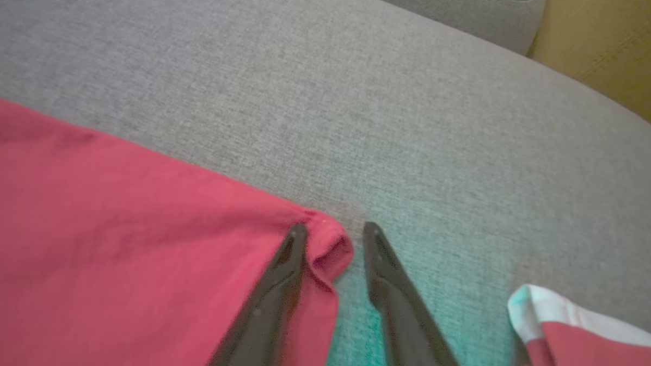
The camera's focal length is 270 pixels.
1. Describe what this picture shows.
A dark two-fingered gripper is at the corner of a red cloth on a grey surface, with another red piece with a white edge at the lower right.
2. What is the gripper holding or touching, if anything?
The gripper's tips are at the folded corner of a red cloth.
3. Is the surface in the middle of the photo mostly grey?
Yes, the surface is mostly grey.
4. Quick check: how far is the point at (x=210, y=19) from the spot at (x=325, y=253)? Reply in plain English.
~12.6 centimetres
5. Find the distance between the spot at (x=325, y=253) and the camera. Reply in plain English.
Estimated at 9.4 centimetres.
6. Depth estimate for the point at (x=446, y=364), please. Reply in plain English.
Estimated at 5.7 centimetres.
